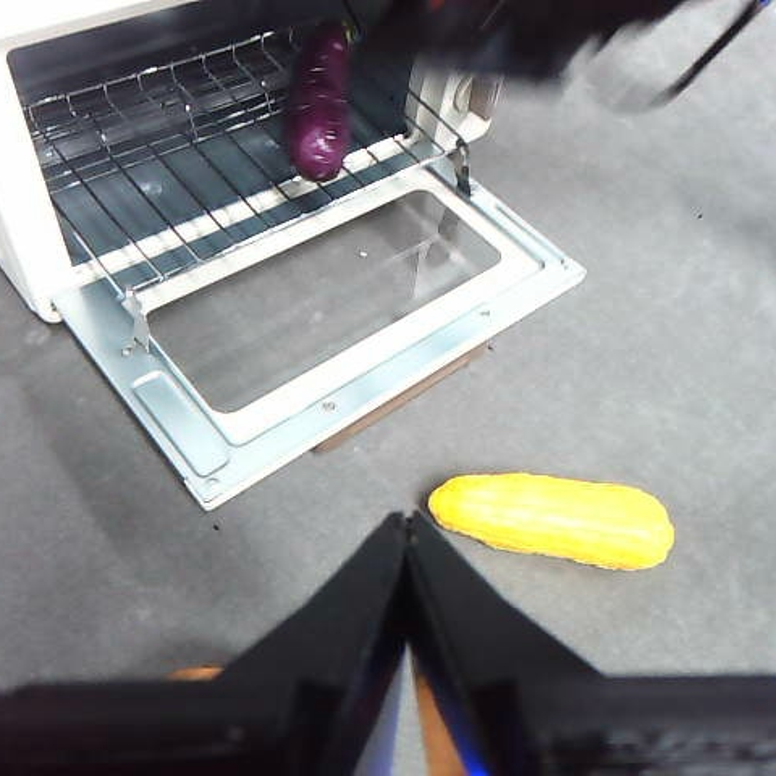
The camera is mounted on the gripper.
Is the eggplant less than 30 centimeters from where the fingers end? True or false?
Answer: false
